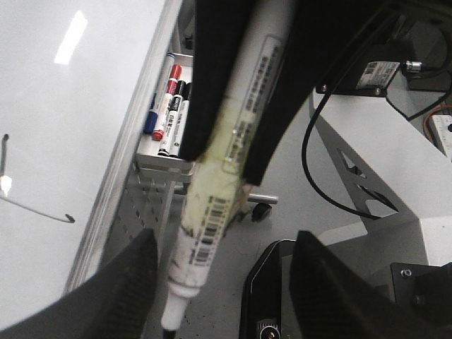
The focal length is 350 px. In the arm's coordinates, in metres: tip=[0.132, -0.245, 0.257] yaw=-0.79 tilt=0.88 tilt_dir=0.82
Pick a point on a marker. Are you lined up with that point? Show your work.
Marker: at (211, 211)
Going straight down, the gripper lands at: (225, 254)
Offset right in the picture ~ -0.004 m
Offset up in the picture ~ 0.006 m
Picture right, in the arm's axes = (cos(yaw), sin(yaw)) = (cos(-0.79), sin(-0.79)) = (0.704, -0.710)
Picture up, in the arm's axes = (-sin(yaw), cos(yaw)) = (0.710, 0.704)
Move = offset right * picture right + offset up * picture up = -0.004 * (0.704, -0.710) + 0.006 * (0.710, 0.704) = (0.001, 0.007) m
Goal = tip + move = (0.132, -0.245) + (0.001, 0.007) = (0.133, -0.238) m
Distance to move = sqrt(0.001**2 + 0.007**2) = 0.007 m
Lined up (within 0.02 m)? 0.007 < 0.02, so yes
